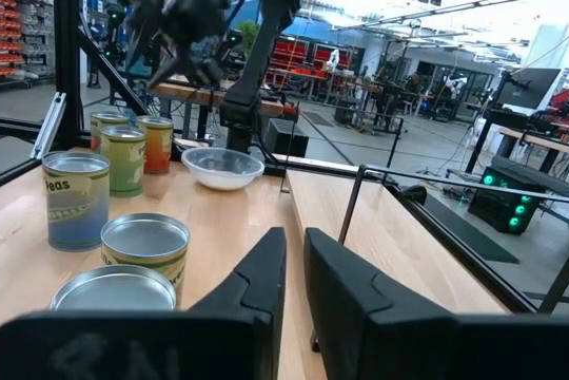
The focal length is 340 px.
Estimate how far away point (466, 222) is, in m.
2.90
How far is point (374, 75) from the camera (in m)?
4.34
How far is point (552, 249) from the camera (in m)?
2.63
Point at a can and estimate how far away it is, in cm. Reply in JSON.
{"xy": [76, 169], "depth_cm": 36.4}
